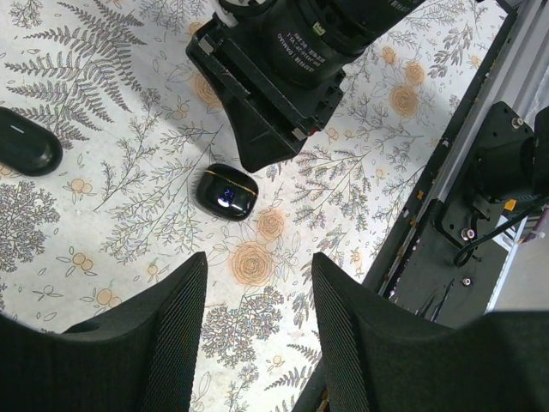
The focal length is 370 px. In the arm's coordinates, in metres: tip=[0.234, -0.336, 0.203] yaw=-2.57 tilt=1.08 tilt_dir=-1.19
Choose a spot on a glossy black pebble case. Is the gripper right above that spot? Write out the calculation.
Glossy black pebble case: pixel (6, 136)
Going straight down, the gripper lands at: (194, 265)
Error right in the picture: about -0.145 m
Error up in the picture: about 0.092 m
Picture right, in the arm's axes = (cos(yaw), sin(yaw)) = (cos(-2.57), sin(-2.57)) = (-0.841, -0.541)
Picture up, in the arm's axes = (-sin(yaw), cos(yaw)) = (0.541, -0.841)
Move = error right * picture right + error up * picture up = -0.145 * (-0.841, -0.541) + 0.092 * (0.541, -0.841) = (0.172, 0.001) m
Goal = tip + move = (0.234, -0.336) + (0.172, 0.001) = (0.406, -0.335) m
Distance to move = sqrt(0.172^2 + 0.001^2) = 0.172 m
Lined up (within 0.02 m)? 0.172 >= 0.02, so no
